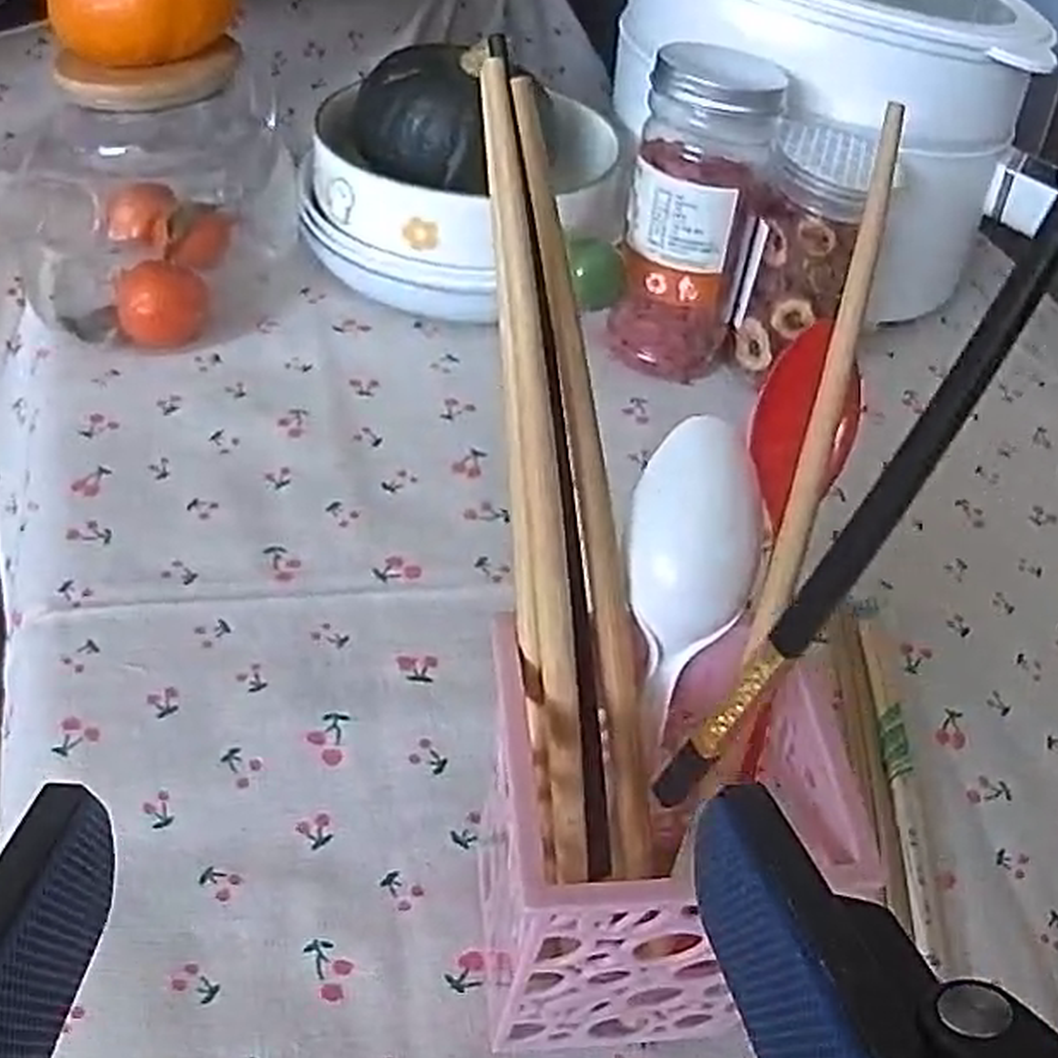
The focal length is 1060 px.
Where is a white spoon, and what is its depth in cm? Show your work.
Position in the image: (693, 522)
Opposite edges: (627, 585), (753, 585)
Size in pixels = 753 - 627 = 126 px
Actual size ≈ 2.9 cm
Depth = focal length · actual size / size in pixels = 1060 · 2.9 / 126 = 24.4 cm
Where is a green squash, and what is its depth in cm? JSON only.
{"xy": [423, 121], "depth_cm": 45.7}
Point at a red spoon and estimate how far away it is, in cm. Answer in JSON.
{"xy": [790, 409], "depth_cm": 23.3}
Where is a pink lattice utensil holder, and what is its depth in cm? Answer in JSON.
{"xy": [607, 960], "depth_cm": 22.0}
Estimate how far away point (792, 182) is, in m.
0.41
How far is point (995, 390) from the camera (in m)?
0.50
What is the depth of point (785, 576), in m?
0.23
